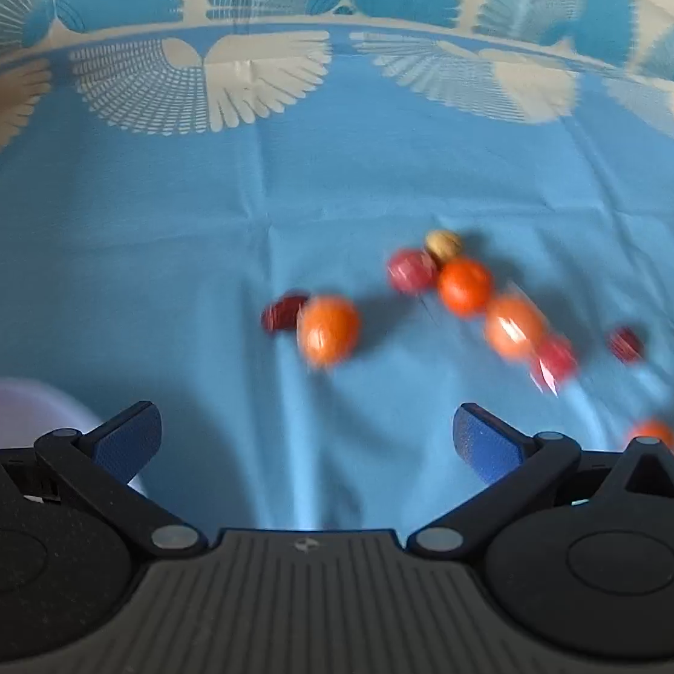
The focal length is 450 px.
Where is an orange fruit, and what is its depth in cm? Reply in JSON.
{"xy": [328, 326], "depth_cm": 24.6}
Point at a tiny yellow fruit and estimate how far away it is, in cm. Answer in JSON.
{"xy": [442, 244], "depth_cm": 28.1}
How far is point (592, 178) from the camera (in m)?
0.34
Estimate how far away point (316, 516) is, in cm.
21.3
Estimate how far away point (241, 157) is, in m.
0.34
